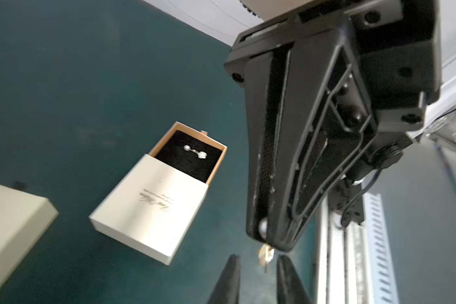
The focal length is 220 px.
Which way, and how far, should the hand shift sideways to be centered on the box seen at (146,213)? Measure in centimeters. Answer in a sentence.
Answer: The side offset from the fingertips to the box seen at (146,213) works out to 12.6 cm to the left.
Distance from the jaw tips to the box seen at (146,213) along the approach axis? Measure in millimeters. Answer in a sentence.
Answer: Only counting the approach direction, the box seen at (146,213) is forward of the fingertip plane by 119 mm.
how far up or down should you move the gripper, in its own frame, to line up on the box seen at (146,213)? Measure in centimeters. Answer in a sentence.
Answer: The gripper's vertical error to the box seen at (146,213), expressed in its own frame, is 8.2 cm down.
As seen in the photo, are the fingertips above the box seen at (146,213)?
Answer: No.
